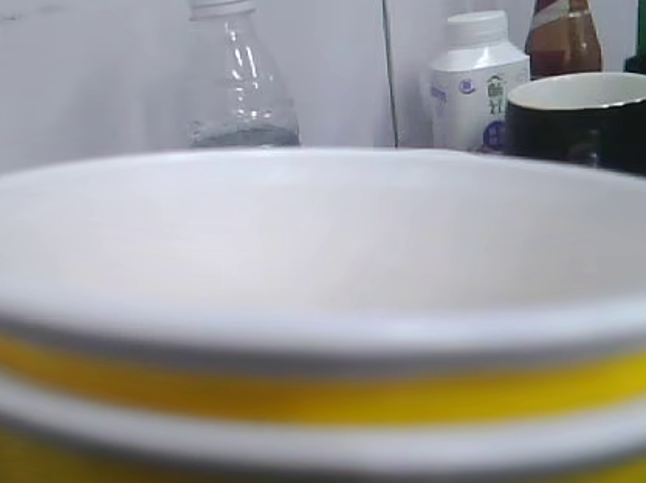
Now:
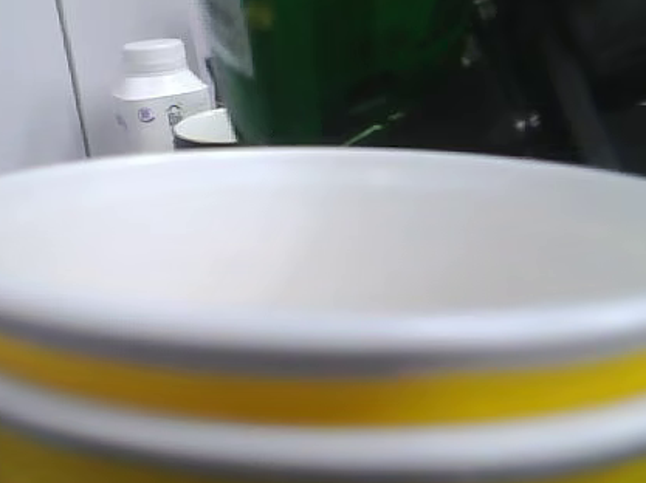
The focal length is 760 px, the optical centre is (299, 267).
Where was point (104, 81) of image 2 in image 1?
[420, 55]
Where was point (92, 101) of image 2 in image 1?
[403, 75]
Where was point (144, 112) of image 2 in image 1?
[466, 83]
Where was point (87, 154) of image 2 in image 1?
[392, 126]
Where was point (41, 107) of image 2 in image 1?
[358, 81]
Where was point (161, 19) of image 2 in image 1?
out of view
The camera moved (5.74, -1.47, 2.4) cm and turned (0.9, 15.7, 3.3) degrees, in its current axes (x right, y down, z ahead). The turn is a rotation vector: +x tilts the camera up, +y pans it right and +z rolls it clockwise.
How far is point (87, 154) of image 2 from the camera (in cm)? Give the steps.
Same point in image 1: (392, 126)
Lens distortion: small
Corrected for the turn = (392, 126) rotated by (-0.9, -15.7, -3.3) degrees = (175, 139)
Disparity in x = 175 - 87 = 88 px
Pixels from centre = 175 - 299 = -124 px
Depth = (focal length * move right - pixels from centre * move ahead) / disparity = (760 * 5.74 - (-124) * 2.4) / 88 = (4362.4 - (-297.6)) / 88 = 4660 / 88 = 53.0 cm
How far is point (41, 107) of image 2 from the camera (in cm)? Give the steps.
Same point in image 1: (358, 81)
Lens distortion: small
Corrected for the turn = (358, 81) rotated by (-0.9, -15.7, -3.3) degrees = (137, 93)
Disparity in x = 137 - 41 = 96 px
Pixels from centre = 137 - 299 = -162 px
Depth = (focal length * move right - pixels from centre * move ahead) / disparity = (760 * 5.74 - (-162) * 2.4) / 96 = (4362.4 - (-388.8)) / 96 = 4751.2 / 96 = 49.5 cm
